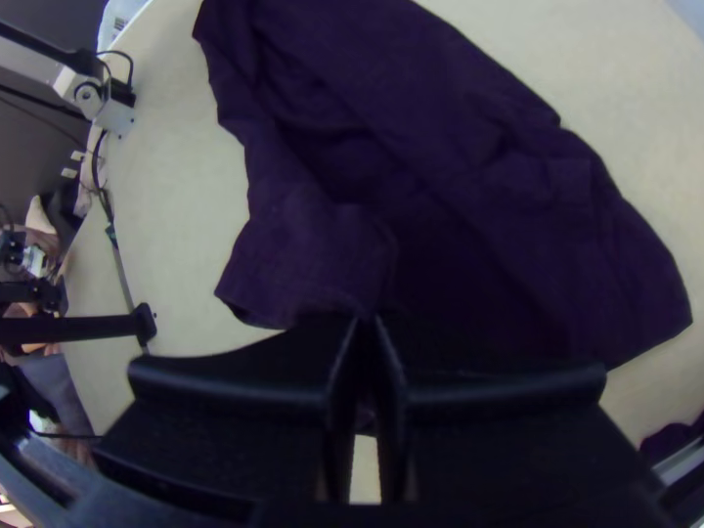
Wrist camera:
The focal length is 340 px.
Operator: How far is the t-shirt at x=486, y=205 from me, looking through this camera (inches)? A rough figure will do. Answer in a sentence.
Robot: The z-distance from the camera to the t-shirt at x=486, y=205 is 9 in.
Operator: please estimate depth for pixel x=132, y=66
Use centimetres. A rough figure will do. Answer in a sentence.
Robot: From the lens, pixel x=132, y=66 is about 39 cm away.
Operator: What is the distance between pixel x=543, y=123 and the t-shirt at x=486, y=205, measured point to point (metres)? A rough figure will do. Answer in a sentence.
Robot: distance from pixel x=543, y=123 to the t-shirt at x=486, y=205 is roughly 0.08 m
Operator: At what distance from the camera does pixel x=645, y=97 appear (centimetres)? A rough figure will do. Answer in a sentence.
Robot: The distance from the camera to pixel x=645, y=97 is 18 cm.
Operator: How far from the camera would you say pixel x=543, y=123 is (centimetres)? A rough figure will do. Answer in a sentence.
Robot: Relative to the camera, pixel x=543, y=123 sits at a depth of 20 cm.
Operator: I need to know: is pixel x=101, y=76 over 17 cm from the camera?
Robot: Yes
